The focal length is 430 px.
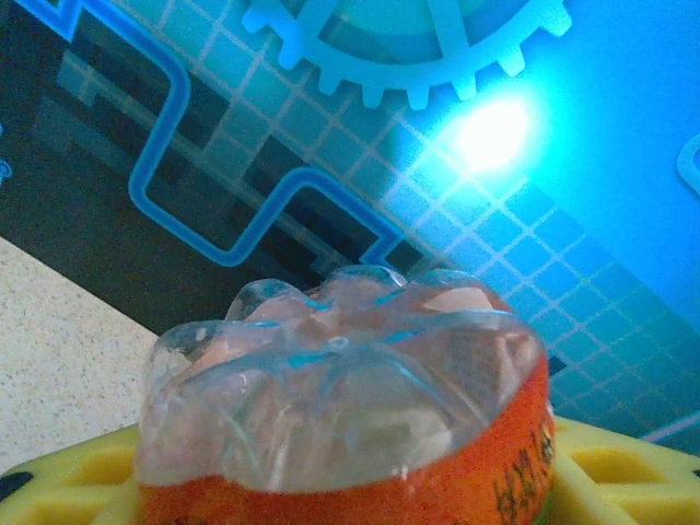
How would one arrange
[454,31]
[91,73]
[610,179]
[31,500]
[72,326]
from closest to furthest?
[31,500] < [454,31] < [610,179] < [91,73] < [72,326]

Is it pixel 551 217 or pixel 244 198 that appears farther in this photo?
pixel 244 198

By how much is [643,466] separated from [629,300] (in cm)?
38.3

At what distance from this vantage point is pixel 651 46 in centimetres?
28.9

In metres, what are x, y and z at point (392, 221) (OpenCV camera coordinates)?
(0.036, -0.041, 0.387)

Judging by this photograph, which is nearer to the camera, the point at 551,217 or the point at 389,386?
the point at 389,386

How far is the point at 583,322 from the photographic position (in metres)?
0.406

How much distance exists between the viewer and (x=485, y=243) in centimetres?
38.3

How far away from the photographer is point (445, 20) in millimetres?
301

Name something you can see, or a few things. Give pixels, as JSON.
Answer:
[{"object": "orange label", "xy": [438, 492]}]

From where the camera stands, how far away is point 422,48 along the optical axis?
31.2cm

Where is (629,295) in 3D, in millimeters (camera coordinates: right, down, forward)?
(252, 26, 385)

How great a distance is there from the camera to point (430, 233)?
15.21 inches

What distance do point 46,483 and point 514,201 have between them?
35.9cm

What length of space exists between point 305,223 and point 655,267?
311mm

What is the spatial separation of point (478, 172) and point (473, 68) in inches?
3.14

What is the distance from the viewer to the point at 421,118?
0.337 m

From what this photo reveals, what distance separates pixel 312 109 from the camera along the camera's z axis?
347mm
